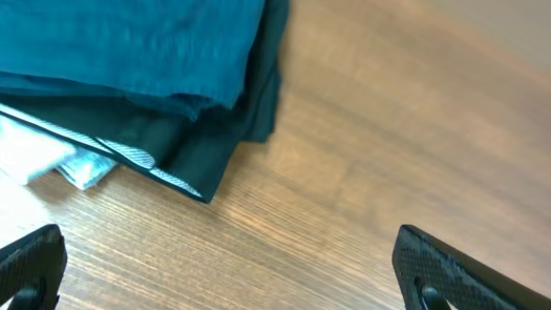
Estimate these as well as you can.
Q: How much more forward travel do the fingers need to be level with the blue garment located at (119, 12), in mm? A rough figure will do. Spell it out.
A: One hundred forty-five millimetres.
Q: lateral delta fingertips to the blue garment located at (119, 12)
(in mm) A rough figure will do. Spell it out.
A: Left: sixty-nine millimetres.
Q: In the wrist-mounted camera's picture, how far above or below the tool's aim does the blue garment located at (119, 12) appear, in mm? A rough figure will do. Spell it out.
A: Up: forty-one millimetres.
